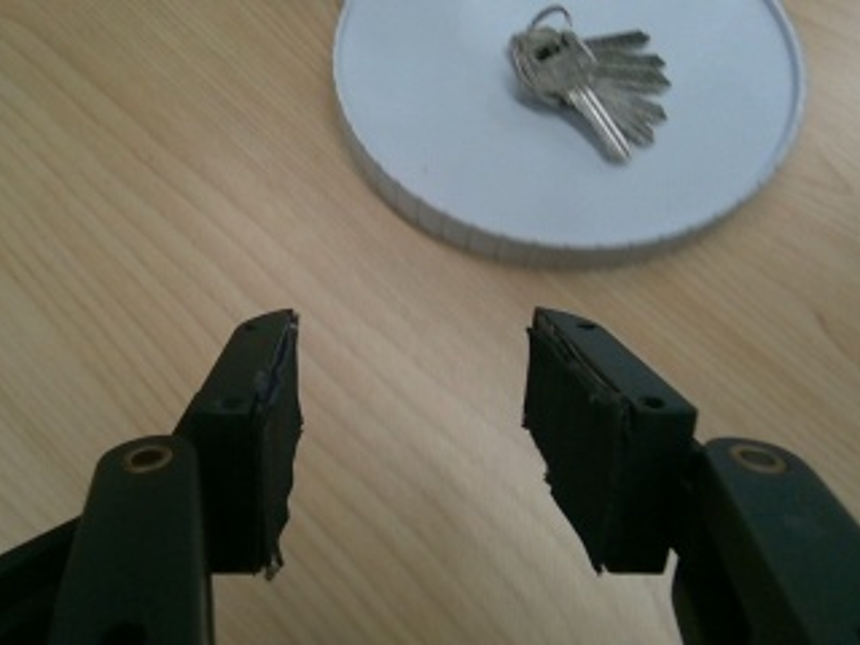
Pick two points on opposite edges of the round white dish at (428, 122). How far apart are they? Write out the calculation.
Real span ≈ 15.3 cm
Opposite edges: (348, 133), (796, 133)
Apparent span = 796 - 348 = 448 px
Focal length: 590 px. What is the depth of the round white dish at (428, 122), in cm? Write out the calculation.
Distance from the camera = focal length * real span / apparent span = 590 * 15.3 / 448 = 20.1 cm
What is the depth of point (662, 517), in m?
0.073
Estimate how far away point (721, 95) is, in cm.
20.7
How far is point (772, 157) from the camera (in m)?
0.195
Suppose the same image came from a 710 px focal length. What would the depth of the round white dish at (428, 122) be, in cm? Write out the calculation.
Distance from the camera = focal length * real span / apparent span = 710 * 15.3 / 448 = 24.2 cm
